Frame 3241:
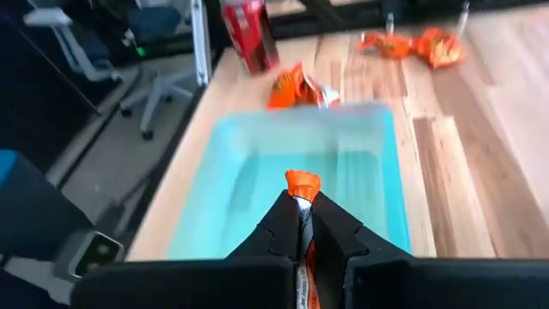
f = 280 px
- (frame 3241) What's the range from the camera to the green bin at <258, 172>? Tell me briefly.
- Somewhere near 0.337 m.
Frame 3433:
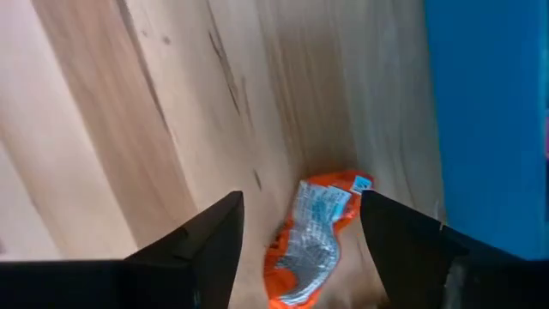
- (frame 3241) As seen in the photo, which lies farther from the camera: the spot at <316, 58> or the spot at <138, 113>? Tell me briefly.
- The spot at <138, 113>, it's more distant.
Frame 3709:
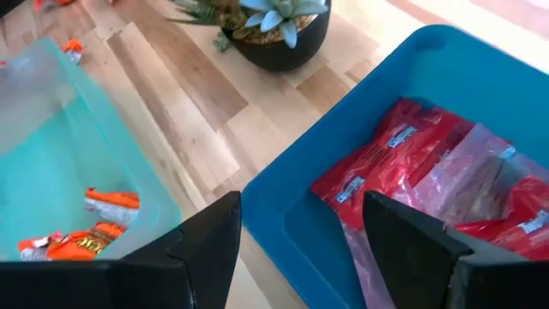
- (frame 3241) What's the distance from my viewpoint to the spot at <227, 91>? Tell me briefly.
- 0.461 m from the camera.
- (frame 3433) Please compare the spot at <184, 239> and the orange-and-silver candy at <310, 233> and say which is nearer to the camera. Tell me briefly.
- It's the spot at <184, 239>.
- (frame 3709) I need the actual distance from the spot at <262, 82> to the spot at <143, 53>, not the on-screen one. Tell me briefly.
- Somewhere around 0.170 m.
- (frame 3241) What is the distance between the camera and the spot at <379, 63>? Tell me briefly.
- Somewhere near 0.414 m.
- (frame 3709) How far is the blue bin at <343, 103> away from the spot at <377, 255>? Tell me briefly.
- Best guess: 0.111 m.
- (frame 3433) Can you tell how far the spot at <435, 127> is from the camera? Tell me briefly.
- About 0.125 m from the camera.
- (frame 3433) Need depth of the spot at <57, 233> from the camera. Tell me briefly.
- Roughly 0.165 m.
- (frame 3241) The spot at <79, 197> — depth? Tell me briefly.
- Close to 1.691 m.
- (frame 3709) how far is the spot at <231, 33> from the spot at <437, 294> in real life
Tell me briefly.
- Just about 0.231 m.
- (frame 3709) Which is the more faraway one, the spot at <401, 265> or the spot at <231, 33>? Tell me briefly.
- Probably the spot at <231, 33>.
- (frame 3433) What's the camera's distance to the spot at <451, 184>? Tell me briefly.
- Around 0.124 m.
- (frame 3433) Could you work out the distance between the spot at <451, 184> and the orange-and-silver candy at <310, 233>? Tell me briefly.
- Just about 0.067 m.
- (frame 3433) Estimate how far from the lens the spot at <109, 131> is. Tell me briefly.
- Roughly 0.142 m from the viewpoint.
